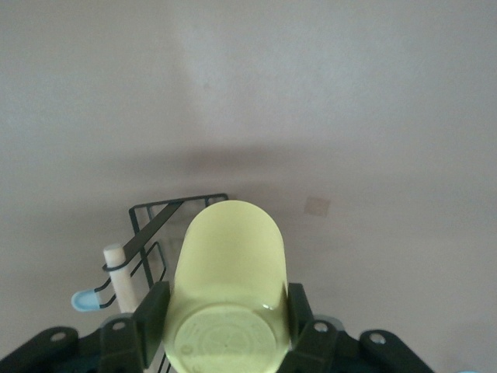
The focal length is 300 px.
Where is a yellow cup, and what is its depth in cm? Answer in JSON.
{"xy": [227, 326], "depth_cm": 12.4}
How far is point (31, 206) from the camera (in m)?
0.41
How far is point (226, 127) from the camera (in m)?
0.37
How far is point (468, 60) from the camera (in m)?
0.33
